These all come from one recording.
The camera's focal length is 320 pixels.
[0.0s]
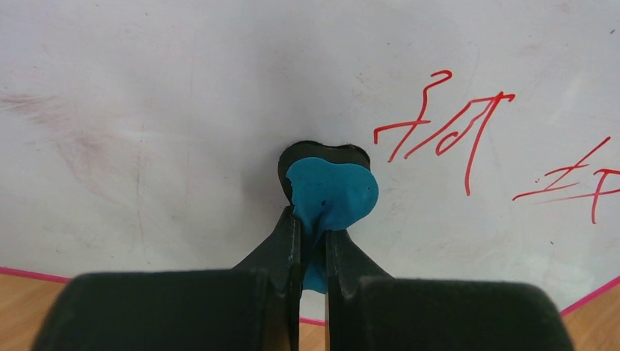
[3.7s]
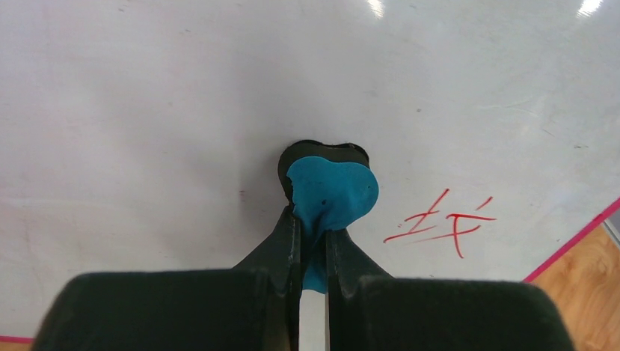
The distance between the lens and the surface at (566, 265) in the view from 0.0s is 18.4 cm.
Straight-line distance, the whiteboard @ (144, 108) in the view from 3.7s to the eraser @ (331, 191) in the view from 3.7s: 7.4 cm.
